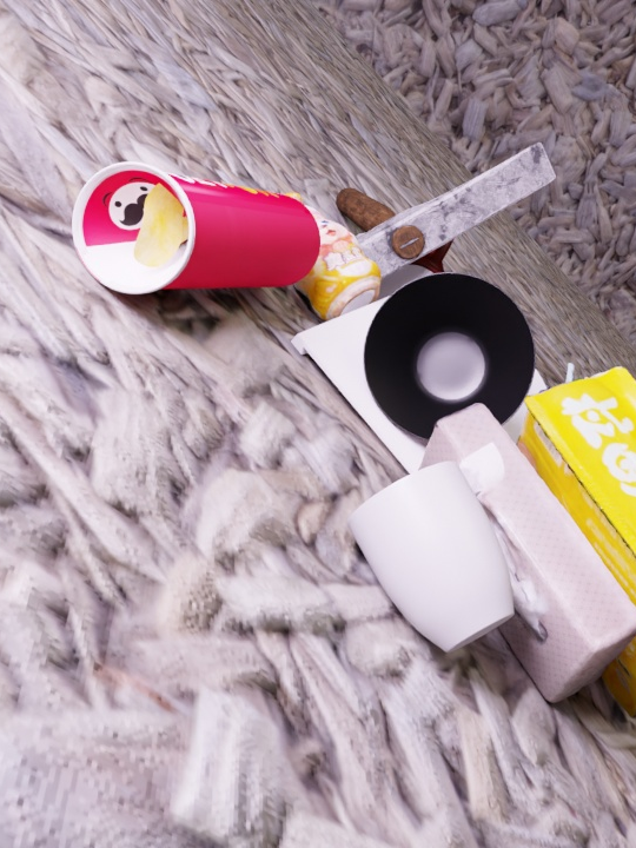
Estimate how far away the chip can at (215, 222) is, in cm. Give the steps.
Opposite edges: (73, 231), (320, 231)
Actual size across the line of sight ≈ 15.6 cm
Size in pixels = 320 - 73 = 247 px
Focal length ≈ 1080 px
Distance = focal length · actual size / size in pixels = 1080 · 15.6 / 247 = 68.2 cm
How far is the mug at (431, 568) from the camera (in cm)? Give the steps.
Opposite edges: (394, 483), (483, 635)
Actual size across the line of sight ≈ 10.1 cm
Size in pixels = √((483 - 394)² + (635 - 483)²) = 176 px
Distance = focal length · actual size / size in pixels = 1080 · 10.1 / 176 = 62.0 cm
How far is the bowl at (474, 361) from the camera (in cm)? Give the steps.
Opposite edges: (363, 357), (535, 357)
Actual size across the line of sight ≈ 12.8 cm
Size in pixels = 535 - 363 = 172 px
Distance = focal length · actual size / size in pixels = 1080 · 12.8 / 172 = 80.4 cm
